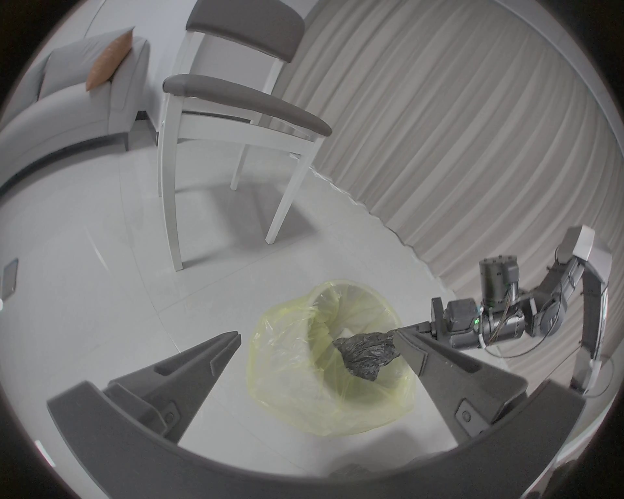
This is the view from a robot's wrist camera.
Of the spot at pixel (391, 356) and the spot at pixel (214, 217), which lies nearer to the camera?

the spot at pixel (391, 356)

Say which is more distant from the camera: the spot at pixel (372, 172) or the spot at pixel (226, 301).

the spot at pixel (372, 172)

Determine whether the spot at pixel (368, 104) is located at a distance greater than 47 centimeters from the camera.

yes

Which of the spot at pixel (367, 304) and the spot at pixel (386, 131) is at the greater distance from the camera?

the spot at pixel (386, 131)

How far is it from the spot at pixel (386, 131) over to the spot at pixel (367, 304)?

approximately 142.0 centimeters

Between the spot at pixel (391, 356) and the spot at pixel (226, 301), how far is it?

approximately 41.0 centimeters

